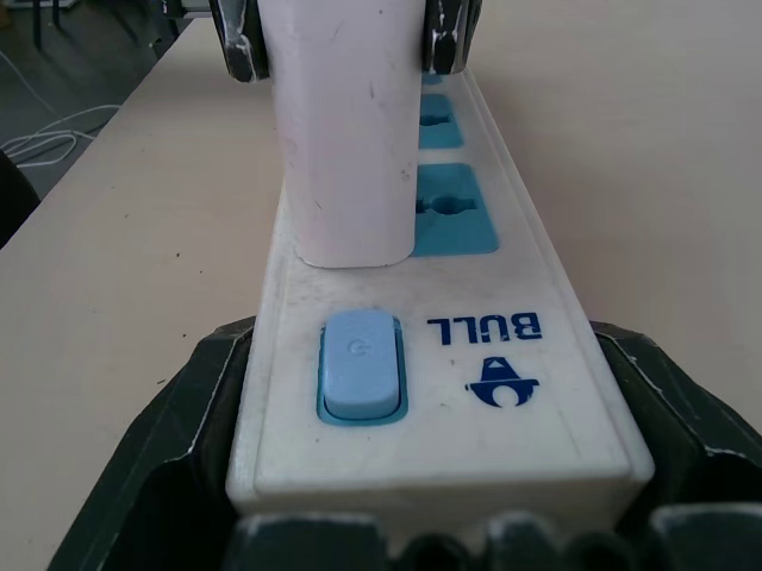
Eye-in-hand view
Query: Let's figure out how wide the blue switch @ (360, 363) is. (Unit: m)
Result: 0.012 m
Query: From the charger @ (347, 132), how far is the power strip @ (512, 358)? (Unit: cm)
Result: 4.4 cm
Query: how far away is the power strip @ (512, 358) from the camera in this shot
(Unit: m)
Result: 0.073 m
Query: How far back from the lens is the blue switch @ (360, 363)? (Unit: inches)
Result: 2.8 in
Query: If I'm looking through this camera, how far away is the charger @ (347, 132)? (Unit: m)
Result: 0.076 m
